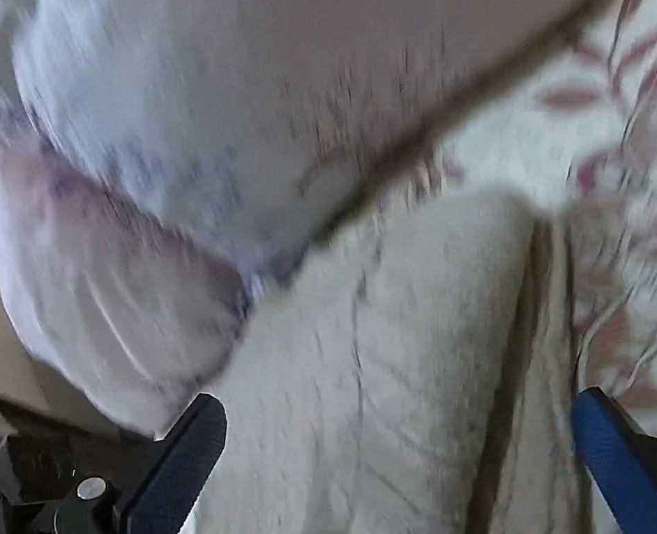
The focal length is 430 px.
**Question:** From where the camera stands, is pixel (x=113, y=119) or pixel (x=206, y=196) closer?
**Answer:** pixel (x=113, y=119)

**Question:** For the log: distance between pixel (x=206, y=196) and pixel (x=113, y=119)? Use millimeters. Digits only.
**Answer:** 83

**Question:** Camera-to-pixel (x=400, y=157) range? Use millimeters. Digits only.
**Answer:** 242

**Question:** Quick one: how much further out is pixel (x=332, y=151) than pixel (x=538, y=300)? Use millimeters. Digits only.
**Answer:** 110

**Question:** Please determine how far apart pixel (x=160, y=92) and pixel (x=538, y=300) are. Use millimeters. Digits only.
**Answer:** 212

